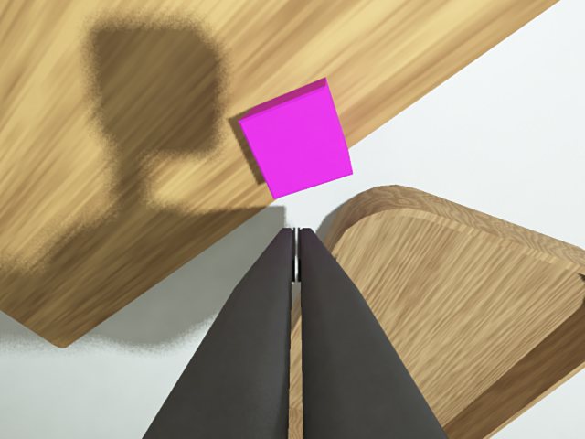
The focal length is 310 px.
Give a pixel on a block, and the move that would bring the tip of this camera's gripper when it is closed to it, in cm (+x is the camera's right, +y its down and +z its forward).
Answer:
(298, 140), offset (0.1, -3.9, -1.7)

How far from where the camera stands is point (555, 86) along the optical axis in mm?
139

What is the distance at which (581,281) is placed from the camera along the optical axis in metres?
0.18

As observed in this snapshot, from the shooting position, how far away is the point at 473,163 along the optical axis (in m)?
0.16

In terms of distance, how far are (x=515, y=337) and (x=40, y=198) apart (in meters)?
0.32

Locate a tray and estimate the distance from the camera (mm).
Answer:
(459, 305), 201 mm

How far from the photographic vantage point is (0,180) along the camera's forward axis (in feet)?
0.62

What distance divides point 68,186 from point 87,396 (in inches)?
9.29

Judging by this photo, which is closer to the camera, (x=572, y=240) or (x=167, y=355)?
(x=572, y=240)

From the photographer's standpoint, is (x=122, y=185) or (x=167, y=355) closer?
(x=122, y=185)

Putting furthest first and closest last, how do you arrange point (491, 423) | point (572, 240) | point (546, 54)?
1. point (491, 423)
2. point (572, 240)
3. point (546, 54)

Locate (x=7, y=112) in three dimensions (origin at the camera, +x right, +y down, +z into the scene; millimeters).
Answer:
(-152, -57, 167)

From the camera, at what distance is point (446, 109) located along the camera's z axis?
5.81 inches

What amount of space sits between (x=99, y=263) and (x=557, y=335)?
30.6 centimetres

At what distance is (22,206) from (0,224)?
0.03 metres

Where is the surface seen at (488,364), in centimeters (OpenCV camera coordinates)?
(14.2, 10.5, 22.5)

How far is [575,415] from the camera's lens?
249mm

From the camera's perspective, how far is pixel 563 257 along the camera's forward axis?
0.15 m

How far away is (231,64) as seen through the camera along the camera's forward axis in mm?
145
